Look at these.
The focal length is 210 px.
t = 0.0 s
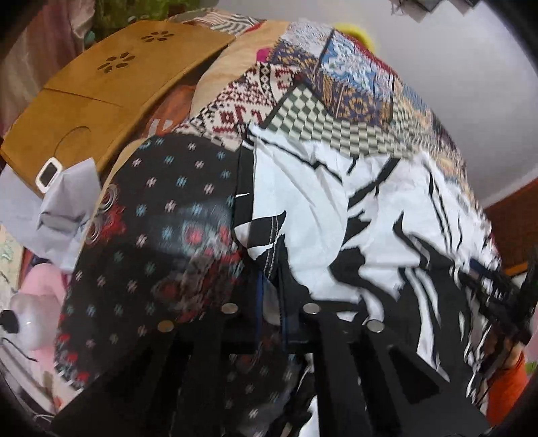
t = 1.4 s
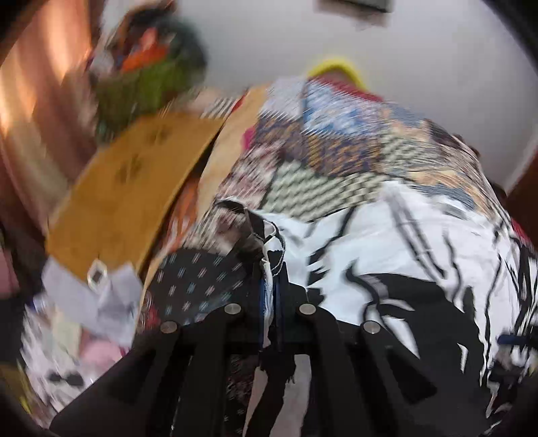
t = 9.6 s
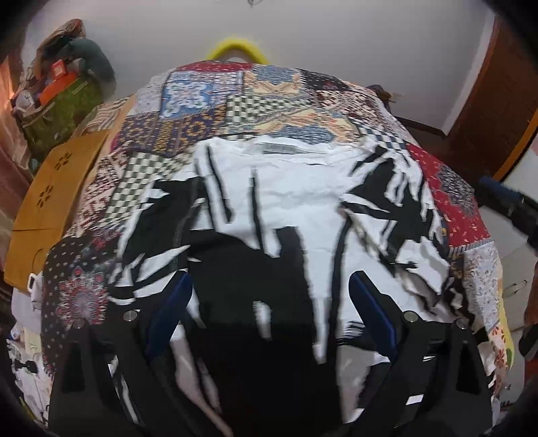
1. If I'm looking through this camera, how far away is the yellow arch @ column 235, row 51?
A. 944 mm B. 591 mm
A
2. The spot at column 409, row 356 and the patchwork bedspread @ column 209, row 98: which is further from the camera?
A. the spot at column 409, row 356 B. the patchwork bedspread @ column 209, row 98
B
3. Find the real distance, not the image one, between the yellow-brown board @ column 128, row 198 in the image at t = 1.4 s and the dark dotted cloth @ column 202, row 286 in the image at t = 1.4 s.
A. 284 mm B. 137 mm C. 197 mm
A
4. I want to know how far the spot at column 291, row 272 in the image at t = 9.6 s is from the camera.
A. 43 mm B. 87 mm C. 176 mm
C
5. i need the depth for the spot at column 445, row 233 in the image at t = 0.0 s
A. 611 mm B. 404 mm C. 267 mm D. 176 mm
D
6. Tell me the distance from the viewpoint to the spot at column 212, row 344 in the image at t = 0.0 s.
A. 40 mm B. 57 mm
B
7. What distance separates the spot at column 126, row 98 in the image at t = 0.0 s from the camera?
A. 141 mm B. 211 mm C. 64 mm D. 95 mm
B
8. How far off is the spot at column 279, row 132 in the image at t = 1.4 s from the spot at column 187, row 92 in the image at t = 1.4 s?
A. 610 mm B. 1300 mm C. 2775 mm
A
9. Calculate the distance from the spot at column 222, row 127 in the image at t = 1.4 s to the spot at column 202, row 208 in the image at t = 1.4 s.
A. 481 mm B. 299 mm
B
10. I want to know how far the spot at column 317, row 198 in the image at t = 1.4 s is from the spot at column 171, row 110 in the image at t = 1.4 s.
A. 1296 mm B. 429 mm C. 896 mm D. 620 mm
D
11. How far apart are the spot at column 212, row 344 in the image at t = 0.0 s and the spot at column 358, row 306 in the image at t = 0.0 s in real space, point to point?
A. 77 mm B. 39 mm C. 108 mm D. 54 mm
C
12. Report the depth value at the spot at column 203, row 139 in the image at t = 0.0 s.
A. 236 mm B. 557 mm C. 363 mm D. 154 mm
D
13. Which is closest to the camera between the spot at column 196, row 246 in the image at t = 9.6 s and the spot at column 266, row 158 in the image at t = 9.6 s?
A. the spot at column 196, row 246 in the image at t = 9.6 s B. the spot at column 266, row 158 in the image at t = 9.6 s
A
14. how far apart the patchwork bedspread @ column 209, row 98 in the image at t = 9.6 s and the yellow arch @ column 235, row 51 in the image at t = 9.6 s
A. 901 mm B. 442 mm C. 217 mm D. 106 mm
A
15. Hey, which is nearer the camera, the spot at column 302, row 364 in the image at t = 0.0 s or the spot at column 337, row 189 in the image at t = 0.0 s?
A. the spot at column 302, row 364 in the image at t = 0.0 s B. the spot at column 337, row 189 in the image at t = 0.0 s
A
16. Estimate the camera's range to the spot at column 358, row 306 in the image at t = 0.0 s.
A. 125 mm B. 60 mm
A
